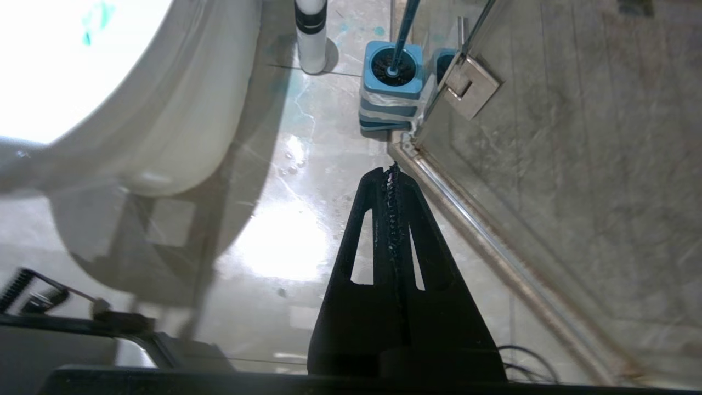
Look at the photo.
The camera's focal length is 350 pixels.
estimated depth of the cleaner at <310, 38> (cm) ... 67
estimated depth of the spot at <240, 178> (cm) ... 70
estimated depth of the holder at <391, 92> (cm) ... 60
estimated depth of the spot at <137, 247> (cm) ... 65
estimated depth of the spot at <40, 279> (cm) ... 62
